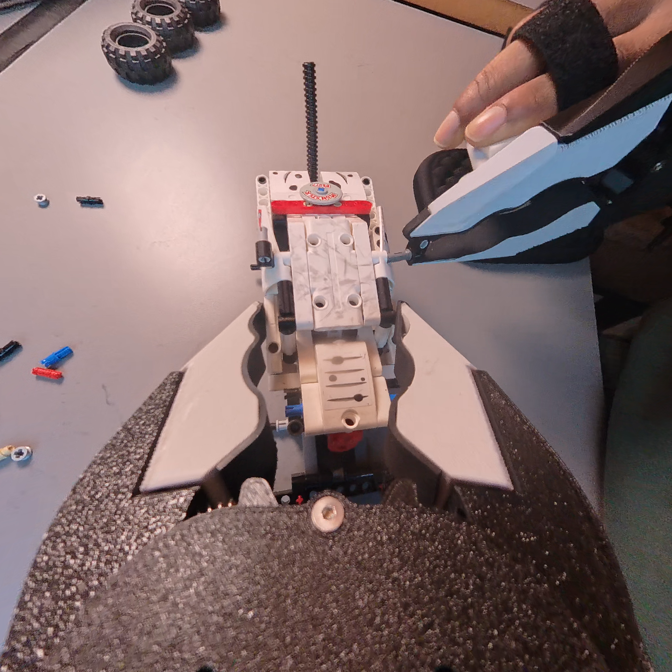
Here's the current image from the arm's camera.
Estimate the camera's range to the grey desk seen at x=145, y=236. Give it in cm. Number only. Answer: 22.1
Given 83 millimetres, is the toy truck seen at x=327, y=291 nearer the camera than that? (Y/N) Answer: N
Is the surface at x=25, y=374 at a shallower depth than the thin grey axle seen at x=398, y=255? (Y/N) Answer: N
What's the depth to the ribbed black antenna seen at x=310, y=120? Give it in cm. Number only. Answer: 13.6
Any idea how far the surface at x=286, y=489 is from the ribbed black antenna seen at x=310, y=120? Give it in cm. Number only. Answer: 20.4
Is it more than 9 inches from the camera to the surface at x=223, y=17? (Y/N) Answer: Y
